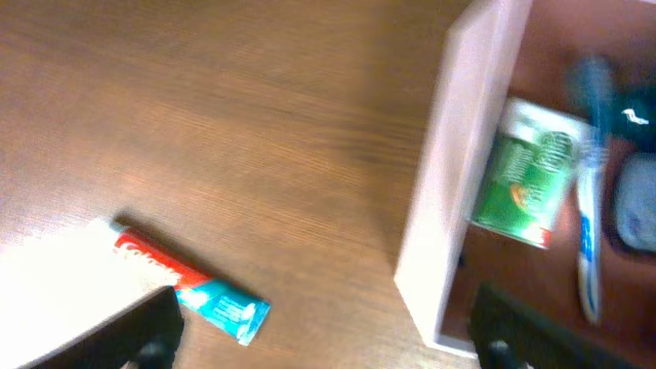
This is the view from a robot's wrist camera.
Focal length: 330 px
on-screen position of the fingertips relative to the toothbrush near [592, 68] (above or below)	below
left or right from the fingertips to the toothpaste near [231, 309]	left
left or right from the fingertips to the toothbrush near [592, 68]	right
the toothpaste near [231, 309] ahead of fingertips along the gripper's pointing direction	11 centimeters
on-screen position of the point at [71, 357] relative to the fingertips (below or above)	below
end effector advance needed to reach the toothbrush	18 centimeters
